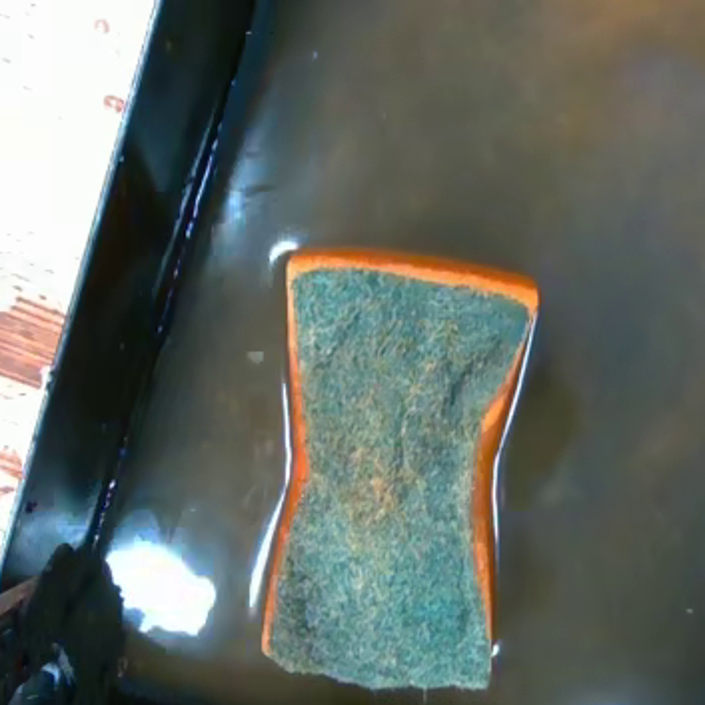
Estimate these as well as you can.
How far does the hand have to reach forward to get level with the wet black tray at pixel 700,300 in millimeters?
approx. 79 mm
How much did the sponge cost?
I can't tell the sponge's price from the photo.
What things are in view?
A sponge, a wet black tray, a patterned surface and a dark object at the corner.
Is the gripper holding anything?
No, it doesn't appear to be holding anything.
